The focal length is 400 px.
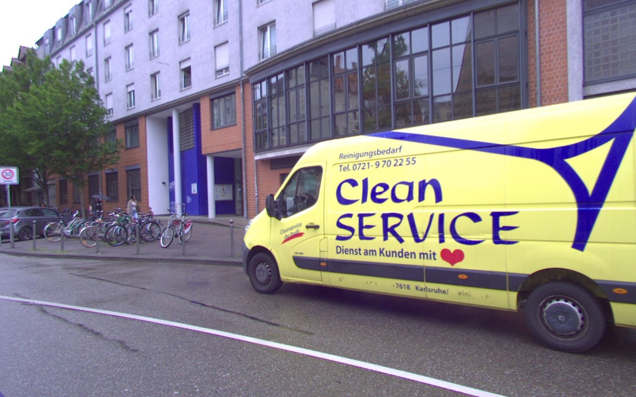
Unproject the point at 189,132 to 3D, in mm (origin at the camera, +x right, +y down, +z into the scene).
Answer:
(-8272, -4119, 25869)

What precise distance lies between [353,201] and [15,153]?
33218 mm

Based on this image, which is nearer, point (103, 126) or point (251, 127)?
point (251, 127)

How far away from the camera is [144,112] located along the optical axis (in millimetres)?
27634

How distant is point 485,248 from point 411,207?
97 centimetres

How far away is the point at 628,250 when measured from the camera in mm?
3586

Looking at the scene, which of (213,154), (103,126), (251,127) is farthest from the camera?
(103,126)

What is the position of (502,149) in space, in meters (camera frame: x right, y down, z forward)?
(1.99, -0.51, 4.36)

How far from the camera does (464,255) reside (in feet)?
14.7

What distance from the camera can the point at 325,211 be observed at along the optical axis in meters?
5.75

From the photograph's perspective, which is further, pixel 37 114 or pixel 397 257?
pixel 37 114

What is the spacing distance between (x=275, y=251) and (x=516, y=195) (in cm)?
360

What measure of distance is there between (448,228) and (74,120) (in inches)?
1045

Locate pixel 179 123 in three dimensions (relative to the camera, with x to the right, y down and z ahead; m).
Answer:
(-9.29, -4.90, 26.98)

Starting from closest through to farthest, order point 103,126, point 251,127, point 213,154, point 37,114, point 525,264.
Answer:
point 525,264 < point 251,127 < point 213,154 < point 37,114 < point 103,126

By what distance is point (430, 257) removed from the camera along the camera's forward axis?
4.74 meters

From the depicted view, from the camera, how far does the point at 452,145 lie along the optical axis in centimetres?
471

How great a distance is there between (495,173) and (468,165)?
32cm

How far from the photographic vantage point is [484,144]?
4.48 meters

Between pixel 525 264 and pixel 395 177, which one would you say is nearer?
pixel 525 264

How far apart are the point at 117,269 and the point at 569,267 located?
379 inches

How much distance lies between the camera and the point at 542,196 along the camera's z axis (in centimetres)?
404

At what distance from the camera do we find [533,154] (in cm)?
416
